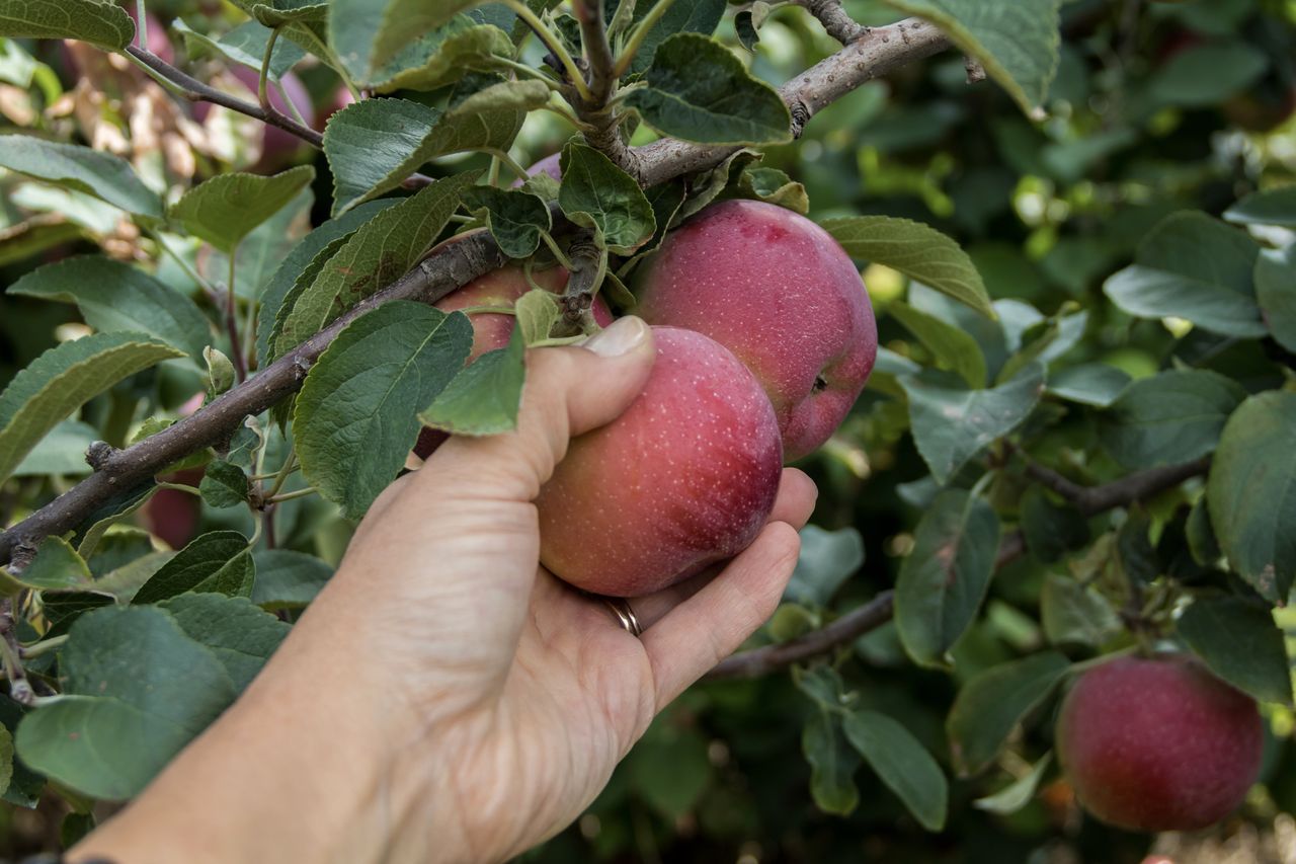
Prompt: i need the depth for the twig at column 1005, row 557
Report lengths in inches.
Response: Approximately 28.7in

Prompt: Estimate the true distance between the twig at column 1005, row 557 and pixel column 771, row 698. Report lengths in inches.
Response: Approximately 7.8in

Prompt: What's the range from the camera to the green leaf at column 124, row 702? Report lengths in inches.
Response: Approximately 17.5in

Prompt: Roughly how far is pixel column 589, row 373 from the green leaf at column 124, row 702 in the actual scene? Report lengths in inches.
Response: Approximately 5.6in

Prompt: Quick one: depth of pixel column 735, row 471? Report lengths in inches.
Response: Approximately 18.9in

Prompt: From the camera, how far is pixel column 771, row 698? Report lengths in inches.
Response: Approximately 35.0in

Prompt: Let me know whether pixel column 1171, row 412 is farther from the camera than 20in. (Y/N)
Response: Y

